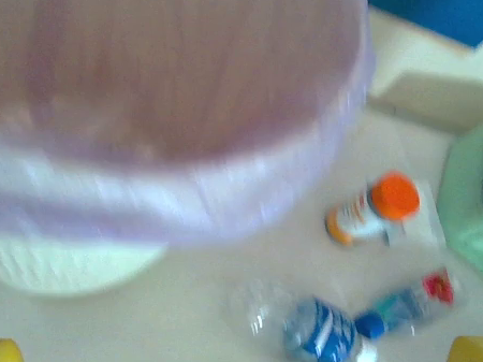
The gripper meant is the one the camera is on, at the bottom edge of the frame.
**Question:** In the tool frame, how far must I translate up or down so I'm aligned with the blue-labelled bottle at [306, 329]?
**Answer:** down: 213 millimeters

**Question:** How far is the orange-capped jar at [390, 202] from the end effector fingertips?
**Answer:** 389 millimeters

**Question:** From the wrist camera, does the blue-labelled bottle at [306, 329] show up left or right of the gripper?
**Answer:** right

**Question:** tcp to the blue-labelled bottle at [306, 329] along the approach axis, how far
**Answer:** 243 millimeters

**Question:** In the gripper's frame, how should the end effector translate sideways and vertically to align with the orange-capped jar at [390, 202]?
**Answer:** right: 167 millimeters; down: 119 millimeters

